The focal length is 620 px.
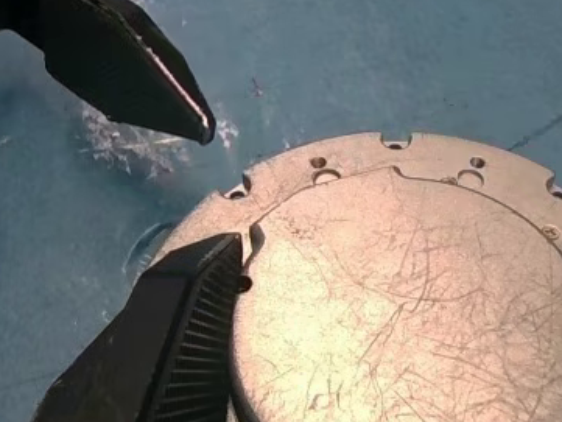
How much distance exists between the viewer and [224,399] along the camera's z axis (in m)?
0.09

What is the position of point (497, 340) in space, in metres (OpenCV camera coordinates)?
(0.033, 0.020, 0.091)

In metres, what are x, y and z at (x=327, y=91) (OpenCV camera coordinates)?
(0.015, -0.037, 0.187)

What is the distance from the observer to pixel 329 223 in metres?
0.11

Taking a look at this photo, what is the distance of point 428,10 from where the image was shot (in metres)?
0.21

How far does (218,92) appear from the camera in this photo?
0.613ft

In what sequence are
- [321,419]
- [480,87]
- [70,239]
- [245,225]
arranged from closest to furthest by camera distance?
[321,419] < [245,225] < [70,239] < [480,87]

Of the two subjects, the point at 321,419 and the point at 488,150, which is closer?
the point at 321,419

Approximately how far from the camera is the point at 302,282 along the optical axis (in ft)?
0.33

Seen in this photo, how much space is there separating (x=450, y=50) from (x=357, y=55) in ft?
0.10

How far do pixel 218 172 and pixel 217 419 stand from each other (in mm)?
92

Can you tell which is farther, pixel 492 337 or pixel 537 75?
pixel 537 75

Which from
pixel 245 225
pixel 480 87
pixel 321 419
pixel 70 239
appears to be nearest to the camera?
pixel 321 419

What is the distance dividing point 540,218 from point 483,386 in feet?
0.13

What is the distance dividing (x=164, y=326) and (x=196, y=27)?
148mm

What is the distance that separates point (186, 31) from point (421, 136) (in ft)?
0.35

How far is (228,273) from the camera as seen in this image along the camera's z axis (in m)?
0.10

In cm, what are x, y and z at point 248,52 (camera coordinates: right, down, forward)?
(-1.0, -5.1, 19.8)

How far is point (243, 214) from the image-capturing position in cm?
11.7

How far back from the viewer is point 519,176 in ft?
0.39

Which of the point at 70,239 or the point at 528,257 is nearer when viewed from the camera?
the point at 528,257

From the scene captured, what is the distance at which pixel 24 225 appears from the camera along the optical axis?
6.33 inches

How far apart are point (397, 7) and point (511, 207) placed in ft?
0.40
